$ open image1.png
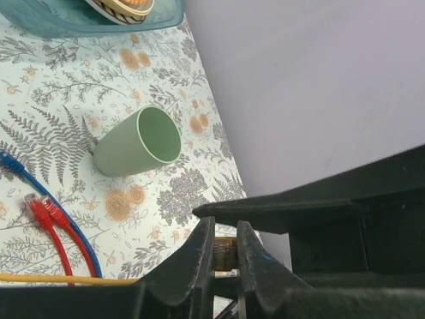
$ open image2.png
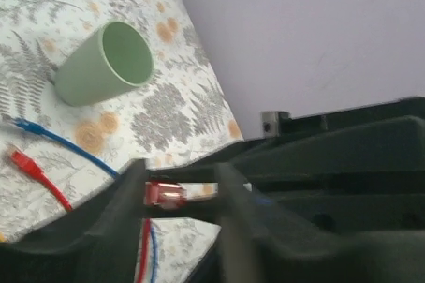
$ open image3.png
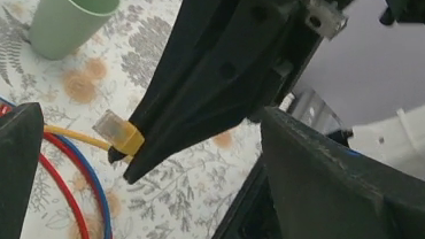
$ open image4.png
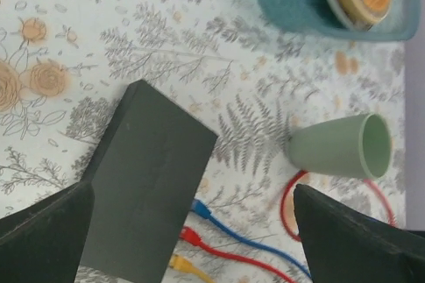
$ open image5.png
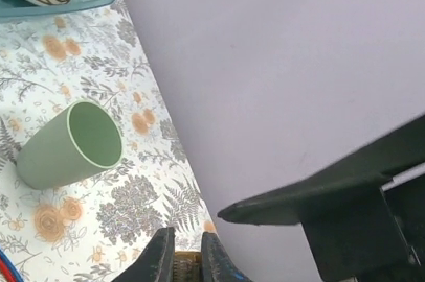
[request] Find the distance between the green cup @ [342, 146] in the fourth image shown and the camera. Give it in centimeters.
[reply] As far as I can tell, the green cup @ [342, 146] in the fourth image shown is 37.7 cm from the camera.
